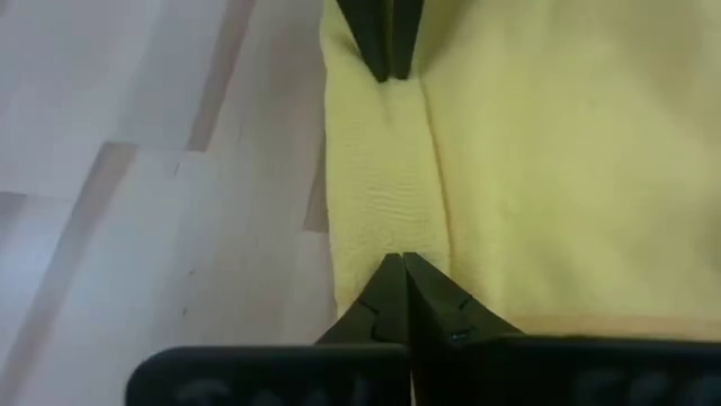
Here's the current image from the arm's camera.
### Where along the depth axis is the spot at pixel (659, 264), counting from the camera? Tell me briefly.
I'd estimate 12.3 cm.

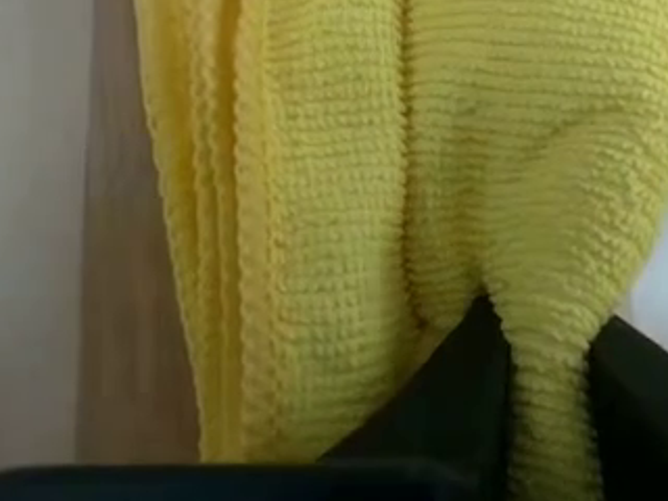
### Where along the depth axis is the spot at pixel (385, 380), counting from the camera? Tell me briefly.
I'd estimate 9.3 cm.

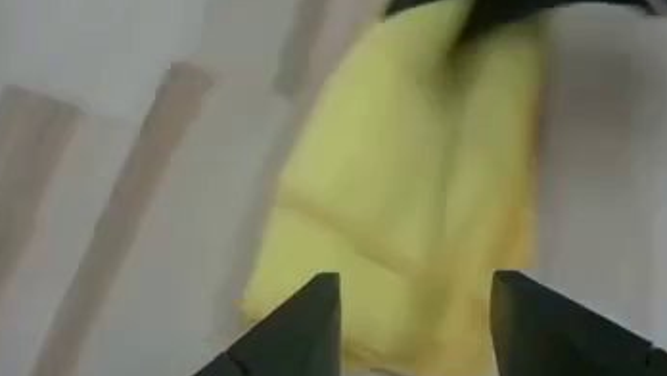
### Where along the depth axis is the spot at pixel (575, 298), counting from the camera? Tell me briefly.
I'd estimate 22.2 cm.

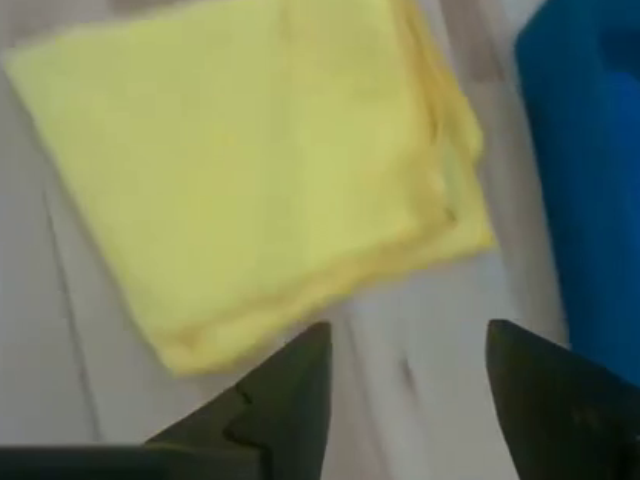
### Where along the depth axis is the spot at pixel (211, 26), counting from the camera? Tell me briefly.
I'd estimate 27.3 cm.

